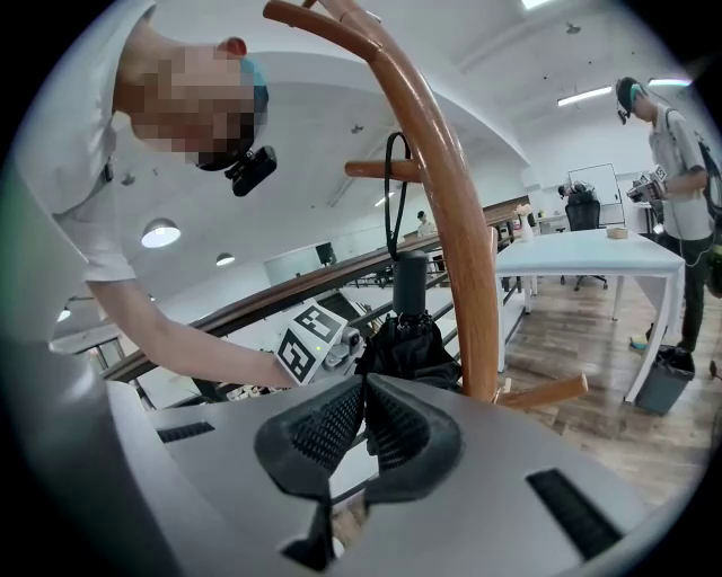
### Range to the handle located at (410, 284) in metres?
0.17

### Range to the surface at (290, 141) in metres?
2.49

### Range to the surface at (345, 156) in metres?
3.51

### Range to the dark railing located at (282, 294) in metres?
0.54

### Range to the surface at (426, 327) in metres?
0.17

